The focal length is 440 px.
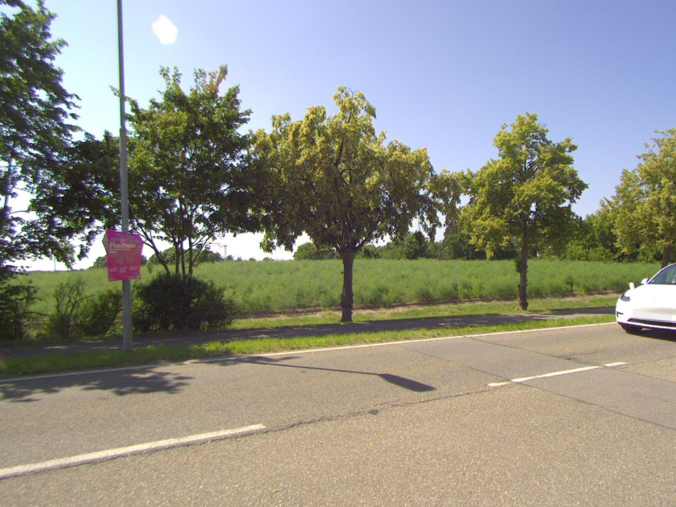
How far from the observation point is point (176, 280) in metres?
12.3

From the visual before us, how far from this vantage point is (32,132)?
1276 centimetres

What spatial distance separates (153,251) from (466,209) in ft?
44.6

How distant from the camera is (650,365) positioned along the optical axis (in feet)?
21.1

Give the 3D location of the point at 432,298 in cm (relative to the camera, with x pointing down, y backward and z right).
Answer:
(258, -2557, 556)

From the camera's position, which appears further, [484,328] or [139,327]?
[139,327]

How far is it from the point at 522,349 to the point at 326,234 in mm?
8586

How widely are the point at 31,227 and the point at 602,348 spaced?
49.0 feet

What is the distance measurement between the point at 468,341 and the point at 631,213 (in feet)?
63.2

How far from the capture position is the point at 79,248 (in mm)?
11886

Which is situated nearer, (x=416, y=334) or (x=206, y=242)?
(x=416, y=334)

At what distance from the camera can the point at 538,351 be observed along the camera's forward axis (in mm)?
7507

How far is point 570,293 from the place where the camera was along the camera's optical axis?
97.0 ft

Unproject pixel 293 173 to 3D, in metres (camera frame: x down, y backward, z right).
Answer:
(-2.20, -12.50, -1.26)

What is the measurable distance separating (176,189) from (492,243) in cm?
1211

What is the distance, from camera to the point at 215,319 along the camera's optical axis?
1338cm

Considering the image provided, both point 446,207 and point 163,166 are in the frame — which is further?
point 446,207

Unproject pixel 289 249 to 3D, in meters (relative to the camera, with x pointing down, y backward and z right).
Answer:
(-0.13, -14.01, -1.56)

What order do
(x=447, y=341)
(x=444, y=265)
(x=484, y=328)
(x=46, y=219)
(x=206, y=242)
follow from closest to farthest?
1. (x=447, y=341)
2. (x=484, y=328)
3. (x=46, y=219)
4. (x=206, y=242)
5. (x=444, y=265)

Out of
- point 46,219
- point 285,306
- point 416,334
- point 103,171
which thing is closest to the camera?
point 416,334

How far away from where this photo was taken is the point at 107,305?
41.3ft

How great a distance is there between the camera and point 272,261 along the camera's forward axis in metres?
50.8

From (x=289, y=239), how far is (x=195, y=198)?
3.60 meters
